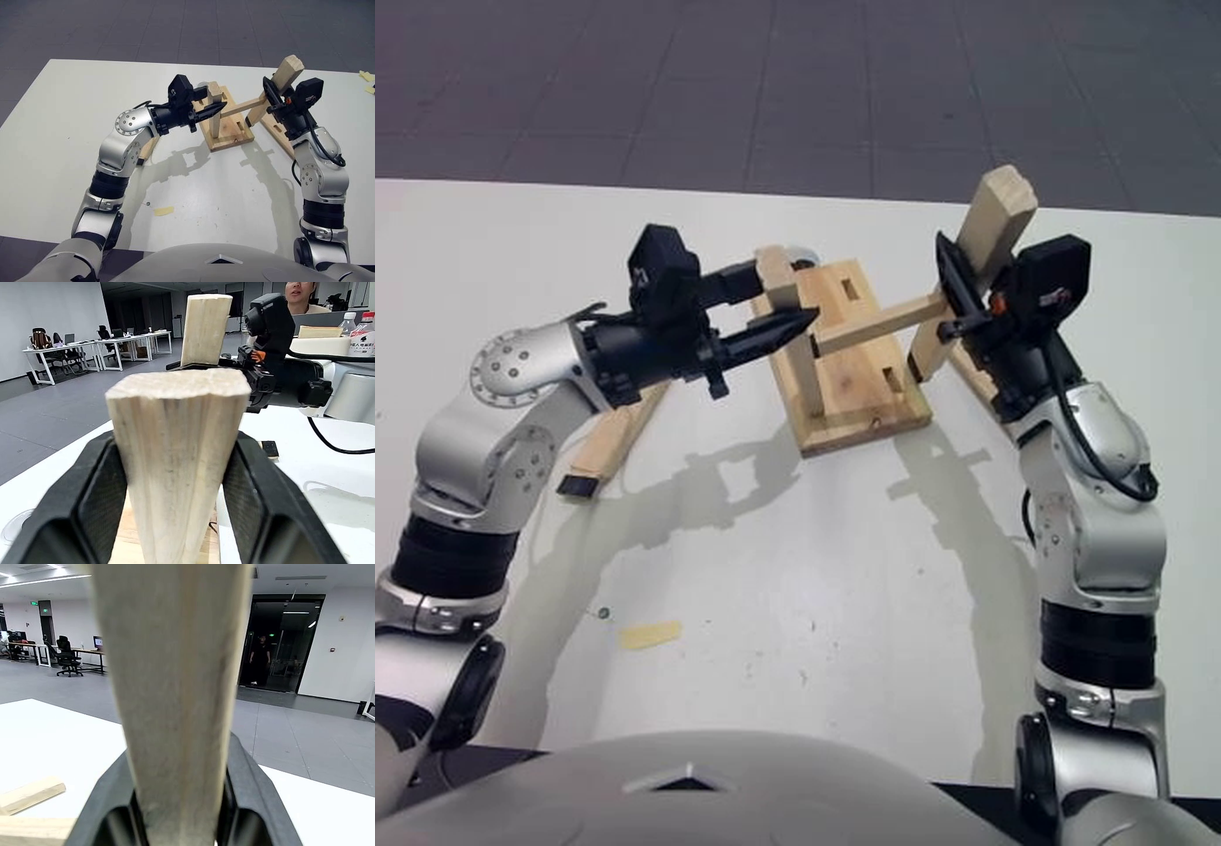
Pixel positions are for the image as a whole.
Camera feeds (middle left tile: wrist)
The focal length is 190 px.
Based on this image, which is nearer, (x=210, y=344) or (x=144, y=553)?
(x=144, y=553)

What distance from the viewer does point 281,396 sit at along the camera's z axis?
0.219m

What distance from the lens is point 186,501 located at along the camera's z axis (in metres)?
0.082

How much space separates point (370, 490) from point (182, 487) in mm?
372

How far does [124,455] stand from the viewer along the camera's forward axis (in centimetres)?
7.2

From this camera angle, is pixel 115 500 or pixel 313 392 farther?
pixel 313 392

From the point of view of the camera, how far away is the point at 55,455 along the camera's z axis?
0.432 meters

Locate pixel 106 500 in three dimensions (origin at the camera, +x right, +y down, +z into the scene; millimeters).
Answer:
(-27, 26, 63)

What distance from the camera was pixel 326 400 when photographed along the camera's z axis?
0.208 meters

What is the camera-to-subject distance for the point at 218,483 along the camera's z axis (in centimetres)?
7.9

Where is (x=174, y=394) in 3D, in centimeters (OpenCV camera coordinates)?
(-0.4, -0.9, 5.9)

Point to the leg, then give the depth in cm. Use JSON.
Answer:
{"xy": [178, 456], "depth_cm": 6.7}

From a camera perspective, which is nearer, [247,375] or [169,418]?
[169,418]

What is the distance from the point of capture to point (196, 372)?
3.06 inches

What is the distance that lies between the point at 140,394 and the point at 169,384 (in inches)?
0.50

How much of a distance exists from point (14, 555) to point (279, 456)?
16.05 inches

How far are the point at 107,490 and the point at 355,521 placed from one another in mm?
336

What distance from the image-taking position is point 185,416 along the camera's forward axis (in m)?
0.061
